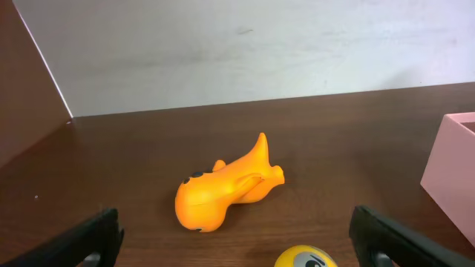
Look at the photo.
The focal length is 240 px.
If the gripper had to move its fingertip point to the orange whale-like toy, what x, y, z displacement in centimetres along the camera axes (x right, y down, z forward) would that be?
[0.2, 2.2, 18.7]
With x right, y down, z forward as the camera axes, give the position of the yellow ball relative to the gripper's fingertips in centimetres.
[5.3, 6.5, 9.9]
